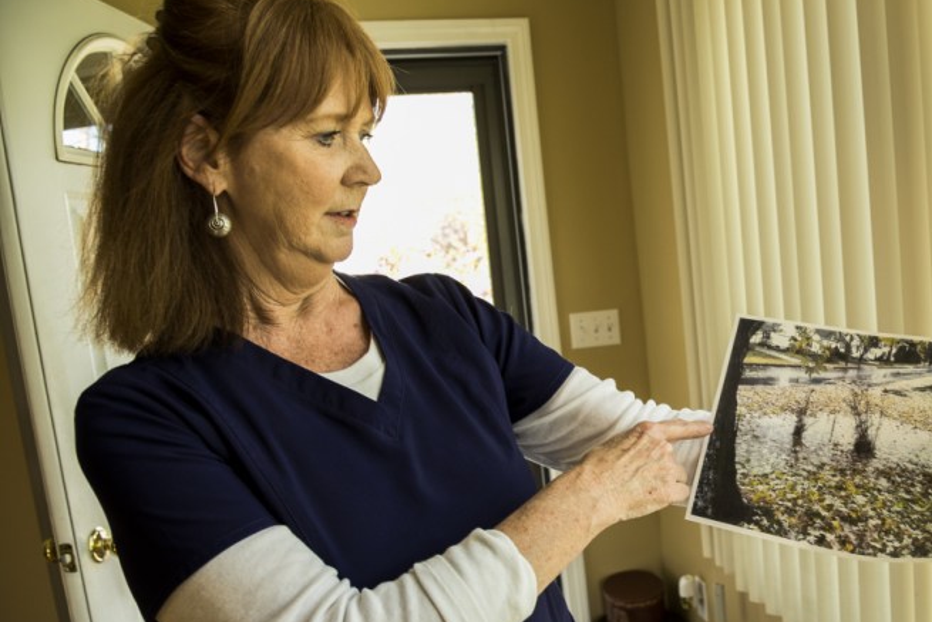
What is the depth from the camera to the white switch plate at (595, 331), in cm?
257.2
